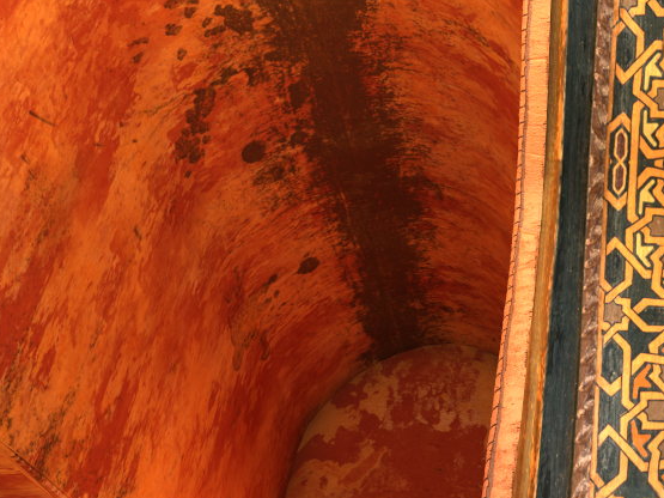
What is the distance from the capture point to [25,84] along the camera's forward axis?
14.8 feet

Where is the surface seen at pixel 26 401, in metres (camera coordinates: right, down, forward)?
(-1.14, 0.61, 4.65)

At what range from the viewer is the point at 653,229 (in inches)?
133

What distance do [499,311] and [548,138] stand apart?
4.21 m

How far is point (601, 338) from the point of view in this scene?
3.21 m

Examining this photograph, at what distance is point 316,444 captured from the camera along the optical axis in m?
8.11

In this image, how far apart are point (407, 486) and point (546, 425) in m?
4.83

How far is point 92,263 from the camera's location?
5.09 m

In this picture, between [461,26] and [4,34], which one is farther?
[461,26]

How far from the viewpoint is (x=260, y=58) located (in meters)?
5.75

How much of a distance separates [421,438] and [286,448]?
0.97 m

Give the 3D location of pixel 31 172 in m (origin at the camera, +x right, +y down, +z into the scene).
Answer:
(-1.13, -0.30, 4.60)

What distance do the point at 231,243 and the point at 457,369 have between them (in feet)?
8.37

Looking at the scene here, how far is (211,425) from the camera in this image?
6.50m

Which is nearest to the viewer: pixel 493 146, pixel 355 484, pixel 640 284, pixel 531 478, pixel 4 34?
pixel 531 478

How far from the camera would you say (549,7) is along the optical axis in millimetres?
3383

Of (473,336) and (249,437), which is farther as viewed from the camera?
(473,336)

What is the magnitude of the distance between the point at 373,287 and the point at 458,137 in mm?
1776

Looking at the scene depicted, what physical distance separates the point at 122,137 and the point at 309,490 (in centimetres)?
359

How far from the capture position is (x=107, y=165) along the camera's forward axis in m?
5.15

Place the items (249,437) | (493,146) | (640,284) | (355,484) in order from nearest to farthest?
(640,284) → (493,146) → (249,437) → (355,484)

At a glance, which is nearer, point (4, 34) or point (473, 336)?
point (4, 34)

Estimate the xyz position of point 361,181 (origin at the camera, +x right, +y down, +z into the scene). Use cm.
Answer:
(19, -43, 673)
